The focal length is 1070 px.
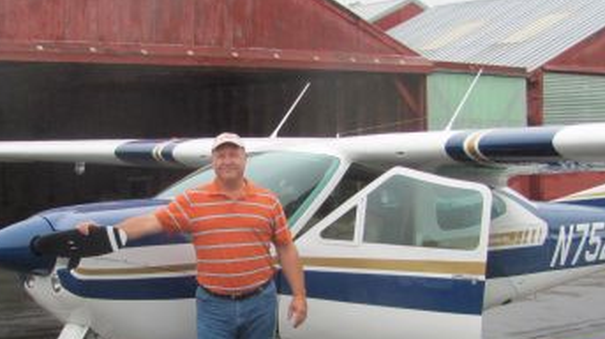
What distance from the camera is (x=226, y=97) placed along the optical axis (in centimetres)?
2699

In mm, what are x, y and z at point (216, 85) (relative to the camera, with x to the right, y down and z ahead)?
(-2150, -2081, 26724)

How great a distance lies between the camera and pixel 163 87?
26.8 m

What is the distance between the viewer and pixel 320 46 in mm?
20845

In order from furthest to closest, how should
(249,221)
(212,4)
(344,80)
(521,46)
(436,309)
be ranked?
(521,46), (344,80), (212,4), (436,309), (249,221)

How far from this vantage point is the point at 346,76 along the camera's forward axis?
74.5ft

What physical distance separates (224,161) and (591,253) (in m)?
4.04

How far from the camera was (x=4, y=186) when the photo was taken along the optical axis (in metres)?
26.3

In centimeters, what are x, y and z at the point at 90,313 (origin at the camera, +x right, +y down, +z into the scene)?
(-116, 79, 578)

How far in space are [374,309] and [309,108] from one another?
64.3ft

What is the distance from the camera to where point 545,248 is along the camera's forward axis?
314 inches

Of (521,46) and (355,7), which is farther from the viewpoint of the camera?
(355,7)

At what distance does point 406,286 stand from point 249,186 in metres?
1.44

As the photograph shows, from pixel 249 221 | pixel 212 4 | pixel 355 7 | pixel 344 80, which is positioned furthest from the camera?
pixel 355 7

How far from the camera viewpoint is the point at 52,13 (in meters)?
17.5

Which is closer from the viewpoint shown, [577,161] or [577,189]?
[577,161]

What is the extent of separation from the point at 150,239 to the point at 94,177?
2208 centimetres

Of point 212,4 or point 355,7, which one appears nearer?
point 212,4

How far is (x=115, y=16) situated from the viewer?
18.1 metres

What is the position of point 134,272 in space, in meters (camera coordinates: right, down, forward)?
(-0.92, 0.56, 5.82)

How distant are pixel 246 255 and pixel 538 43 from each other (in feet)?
76.2

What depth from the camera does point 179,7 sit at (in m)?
18.9

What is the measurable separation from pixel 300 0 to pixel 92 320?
50.4ft
